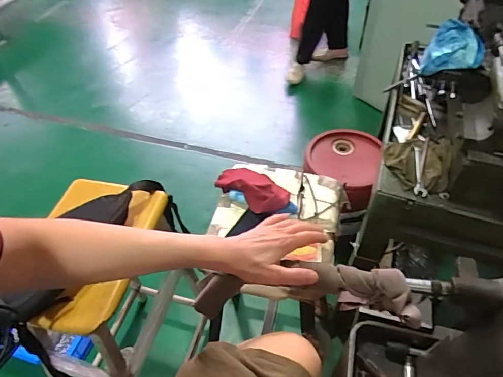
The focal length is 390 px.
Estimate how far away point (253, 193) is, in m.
0.808
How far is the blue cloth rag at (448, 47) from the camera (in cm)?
85.3
